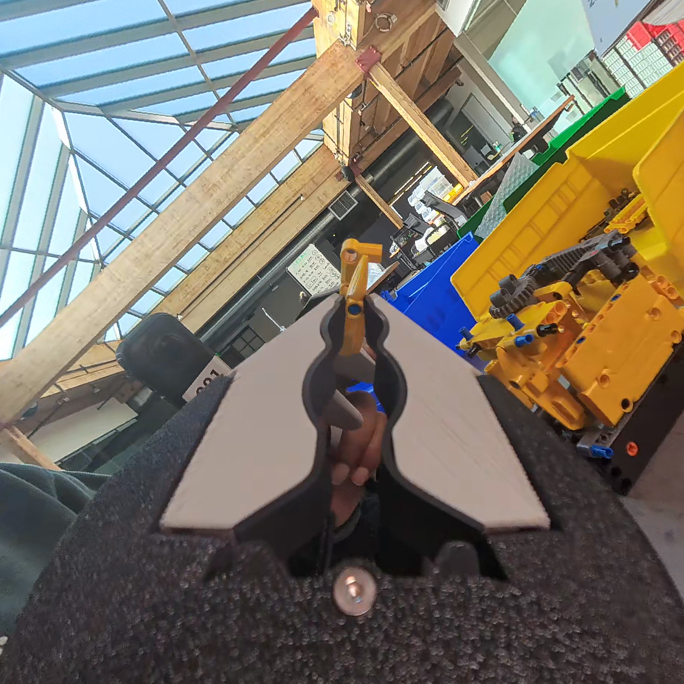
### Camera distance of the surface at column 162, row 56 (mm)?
4970 millimetres

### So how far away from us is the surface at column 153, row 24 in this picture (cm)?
454.6 centimetres

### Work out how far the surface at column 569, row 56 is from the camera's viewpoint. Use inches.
172.0 inches

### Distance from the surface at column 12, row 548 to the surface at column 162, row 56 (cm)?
631.9 centimetres

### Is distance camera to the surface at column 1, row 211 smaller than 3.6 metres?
No

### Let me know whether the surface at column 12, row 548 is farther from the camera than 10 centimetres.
Yes

